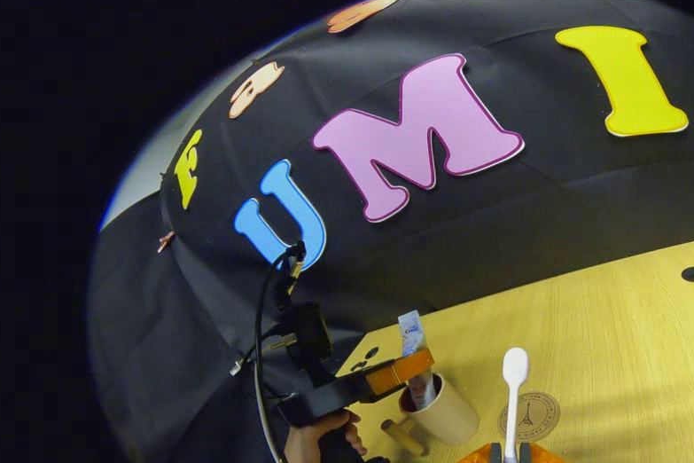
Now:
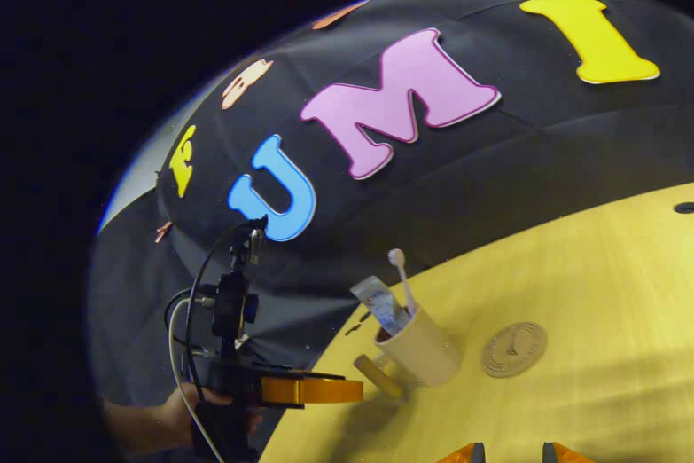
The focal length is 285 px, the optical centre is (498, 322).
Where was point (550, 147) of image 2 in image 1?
[568, 203]
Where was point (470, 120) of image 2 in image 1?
[491, 170]
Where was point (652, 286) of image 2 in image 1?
[657, 364]
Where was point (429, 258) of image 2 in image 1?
[440, 301]
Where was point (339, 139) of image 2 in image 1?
[354, 176]
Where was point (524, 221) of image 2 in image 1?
[535, 272]
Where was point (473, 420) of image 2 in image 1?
out of view
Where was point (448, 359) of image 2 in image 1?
[464, 421]
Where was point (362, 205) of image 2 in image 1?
[375, 248]
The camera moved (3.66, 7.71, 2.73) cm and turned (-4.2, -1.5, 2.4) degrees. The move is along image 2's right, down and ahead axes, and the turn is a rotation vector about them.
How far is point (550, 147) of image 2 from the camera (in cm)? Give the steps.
Match in image 1: (568, 203)
Lens distortion: too large to triangulate
Depth ≈ 44.4 cm
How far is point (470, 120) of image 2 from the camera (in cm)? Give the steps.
Match in image 1: (491, 170)
Lens distortion: too large to triangulate
Depth ≈ 40.0 cm
